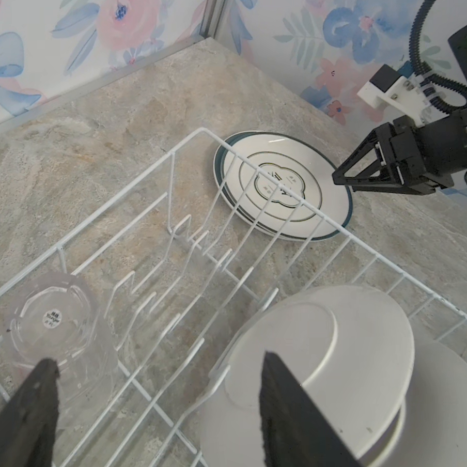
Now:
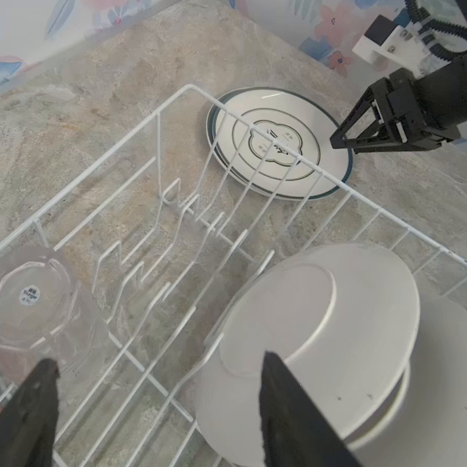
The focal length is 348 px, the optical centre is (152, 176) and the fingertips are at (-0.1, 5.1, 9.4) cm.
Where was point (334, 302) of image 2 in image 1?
[335, 340]
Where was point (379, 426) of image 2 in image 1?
[379, 459]
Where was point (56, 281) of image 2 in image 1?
[77, 307]
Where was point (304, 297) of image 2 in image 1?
[306, 335]
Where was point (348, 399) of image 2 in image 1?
[349, 431]
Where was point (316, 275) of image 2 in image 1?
[318, 314]
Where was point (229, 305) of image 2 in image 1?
[233, 339]
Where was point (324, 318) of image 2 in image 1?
[326, 355]
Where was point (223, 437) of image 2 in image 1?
[226, 464]
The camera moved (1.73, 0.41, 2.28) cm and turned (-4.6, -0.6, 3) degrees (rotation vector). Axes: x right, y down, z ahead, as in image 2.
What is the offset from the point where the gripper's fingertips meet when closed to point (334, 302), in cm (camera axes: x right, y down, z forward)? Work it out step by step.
In image 1: (335, 340)
Lens distortion: small
With the camera's turn undone = (335, 340) rotated by (4.6, 0.6, -3) degrees = (341, 298)
Disparity in x = 341 - 334 = 7 px, too small to triangulate
Estimated depth ≈ 22.5 cm
Right of the camera ≈ 11.8 cm
Down from the camera ≈ 7.6 cm
Offset = (right, down, depth) - fingertips = (11.8, 7.6, 22.5) - (-0.1, 5.1, 9.4) = (11.9, 2.5, 13.1) cm
Is that point where the fingertips would close? no
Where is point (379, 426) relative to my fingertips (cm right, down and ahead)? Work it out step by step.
In image 1: (379, 459)
Lens distortion: small
With the camera's turn undone = (379, 459) rotated by (4.6, 0.6, -3) degrees = (384, 406)
Disparity in y = 406 - 426 = -20 px
Pixels from centre = 406 - 176 = 230 px
Depth = (focal length × move down - pixels from centre × move ahead) / disparity = (348 × 0.41 - 230 × 2.28) / (-20) = (142.68 - 524.4) / (-20) = -381.72 / (-20) = 19.1 cm
Right of the camera ≈ 12.5 cm
Down from the camera ≈ 12.9 cm
Offset = (right, down, depth) - fingertips = (12.5, 12.9, 19.1) - (-0.1, 5.1, 9.4) = (12.6, 7.8, 9.7) cm
Is that point where the fingertips would close? no
